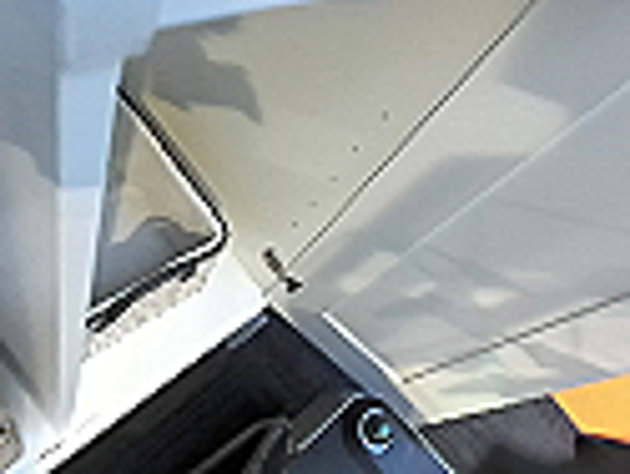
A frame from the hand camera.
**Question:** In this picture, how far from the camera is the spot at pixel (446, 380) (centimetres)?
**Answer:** I'd estimate 74.2 centimetres.

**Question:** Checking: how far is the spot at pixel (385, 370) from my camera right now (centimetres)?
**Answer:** Its depth is about 83.2 centimetres.

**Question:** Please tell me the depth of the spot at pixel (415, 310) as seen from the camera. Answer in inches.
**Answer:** Roughly 27.0 inches from the viewpoint.

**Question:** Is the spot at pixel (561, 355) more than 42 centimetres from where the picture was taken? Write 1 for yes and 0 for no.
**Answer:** 1

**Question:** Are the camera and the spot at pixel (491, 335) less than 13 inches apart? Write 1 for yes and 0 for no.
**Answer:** 0

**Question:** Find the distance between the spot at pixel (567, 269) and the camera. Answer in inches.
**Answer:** Somewhere near 19.5 inches.

